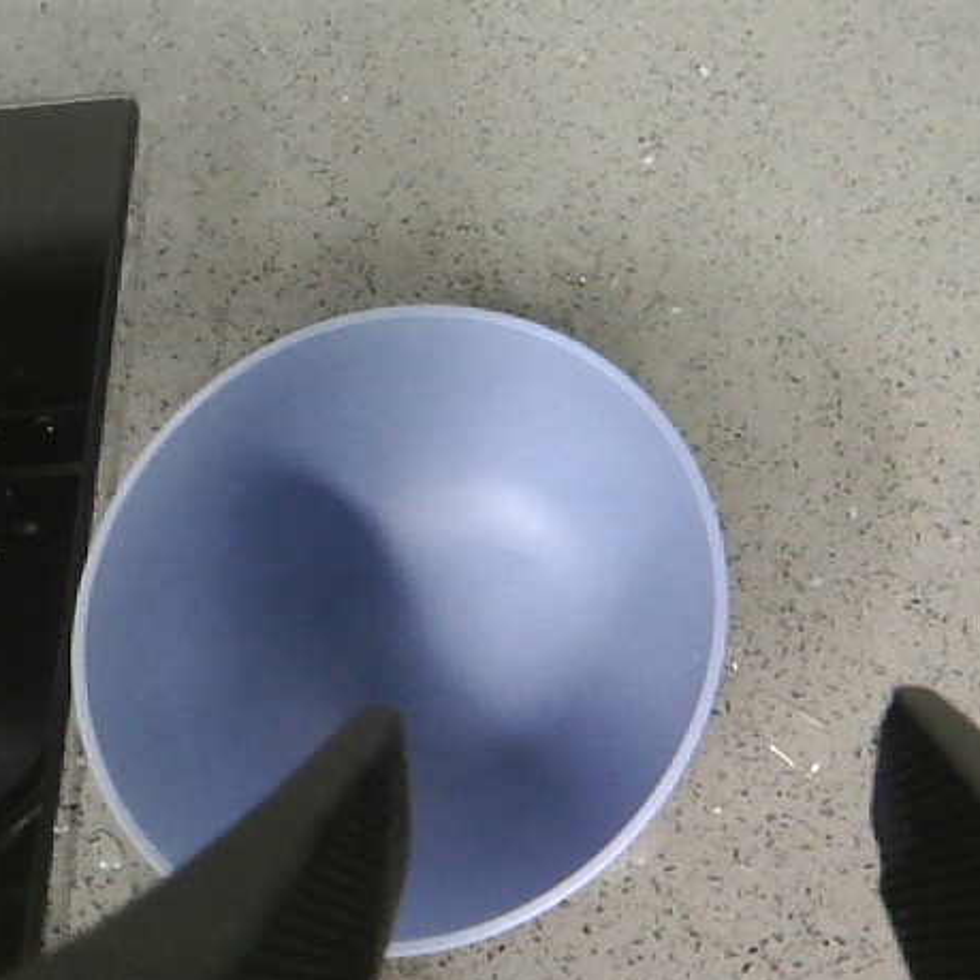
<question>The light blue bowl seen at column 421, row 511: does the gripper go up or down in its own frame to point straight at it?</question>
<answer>Down</answer>
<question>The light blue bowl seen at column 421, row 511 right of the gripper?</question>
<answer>No</answer>
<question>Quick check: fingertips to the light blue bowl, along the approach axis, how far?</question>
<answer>0.188 m</answer>
